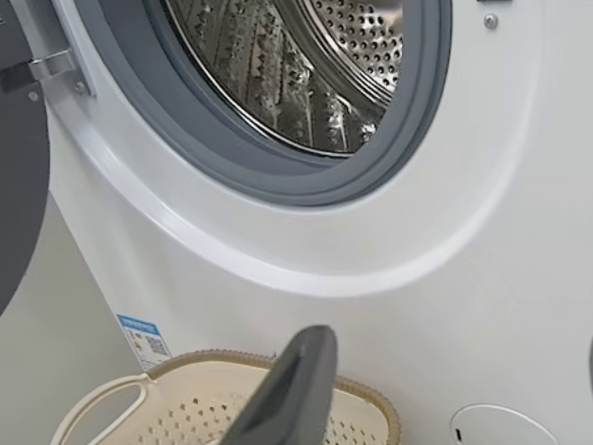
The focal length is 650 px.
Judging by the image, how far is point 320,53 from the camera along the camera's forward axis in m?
0.669

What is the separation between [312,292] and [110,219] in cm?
23.9

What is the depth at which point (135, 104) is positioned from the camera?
0.575 meters

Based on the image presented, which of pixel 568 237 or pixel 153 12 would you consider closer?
pixel 568 237

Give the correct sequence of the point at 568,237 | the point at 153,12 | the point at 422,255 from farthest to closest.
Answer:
the point at 153,12, the point at 422,255, the point at 568,237

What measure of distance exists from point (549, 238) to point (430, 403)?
0.215 m

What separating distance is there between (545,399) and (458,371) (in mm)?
72

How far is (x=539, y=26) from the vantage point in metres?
0.340

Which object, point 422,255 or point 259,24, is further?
point 259,24

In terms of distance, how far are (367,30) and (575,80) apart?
37.8 centimetres

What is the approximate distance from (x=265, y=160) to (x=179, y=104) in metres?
0.087

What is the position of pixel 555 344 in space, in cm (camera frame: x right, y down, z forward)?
(18.0, 8.6, 42.4)

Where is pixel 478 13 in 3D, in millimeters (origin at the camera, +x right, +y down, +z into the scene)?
(104, -122, 364)

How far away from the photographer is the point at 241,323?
0.642 m

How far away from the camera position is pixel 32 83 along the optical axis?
22.10 inches

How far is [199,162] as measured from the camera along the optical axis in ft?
1.901

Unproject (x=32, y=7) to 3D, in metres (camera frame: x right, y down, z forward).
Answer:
(-0.203, -0.169, 0.557)

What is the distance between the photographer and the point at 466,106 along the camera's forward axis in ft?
1.309

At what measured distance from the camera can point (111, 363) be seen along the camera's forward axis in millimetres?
918

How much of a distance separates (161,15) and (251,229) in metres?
0.196

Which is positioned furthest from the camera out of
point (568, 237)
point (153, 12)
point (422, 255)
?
point (153, 12)

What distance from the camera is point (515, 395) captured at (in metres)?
0.473
